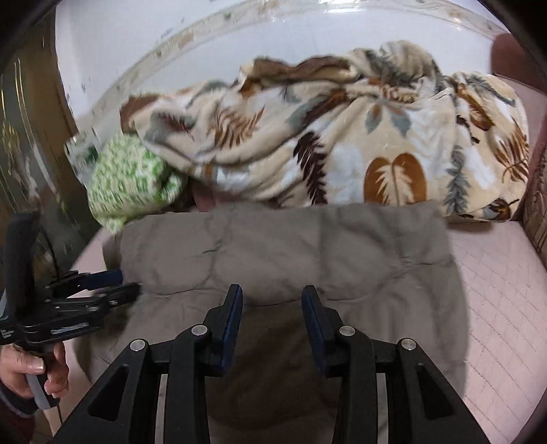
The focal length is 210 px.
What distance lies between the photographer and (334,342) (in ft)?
0.229

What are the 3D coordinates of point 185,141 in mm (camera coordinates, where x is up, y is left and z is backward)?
(186, 168, -365)

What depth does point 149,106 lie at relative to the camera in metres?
0.401

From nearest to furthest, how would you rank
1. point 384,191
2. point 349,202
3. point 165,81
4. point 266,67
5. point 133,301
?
point 133,301 → point 384,191 → point 349,202 → point 266,67 → point 165,81

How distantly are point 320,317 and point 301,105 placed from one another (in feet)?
1.235

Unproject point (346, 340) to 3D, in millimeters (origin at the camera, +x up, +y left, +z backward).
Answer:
(-39, -28, -67)

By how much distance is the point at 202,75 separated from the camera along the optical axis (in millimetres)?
524

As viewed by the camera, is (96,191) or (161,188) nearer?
(161,188)

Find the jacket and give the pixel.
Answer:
(308,246)

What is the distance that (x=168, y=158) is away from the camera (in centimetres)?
38.3

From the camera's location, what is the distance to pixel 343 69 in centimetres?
30.5

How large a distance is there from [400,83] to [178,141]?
1.664 ft

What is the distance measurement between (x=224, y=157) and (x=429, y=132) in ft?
1.224

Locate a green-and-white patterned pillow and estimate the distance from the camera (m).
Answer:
(133, 178), 0.395 m

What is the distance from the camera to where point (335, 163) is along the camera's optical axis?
1.065 feet

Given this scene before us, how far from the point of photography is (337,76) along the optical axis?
314 mm

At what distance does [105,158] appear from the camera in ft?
1.636

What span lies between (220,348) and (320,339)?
38mm

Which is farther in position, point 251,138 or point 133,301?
point 251,138
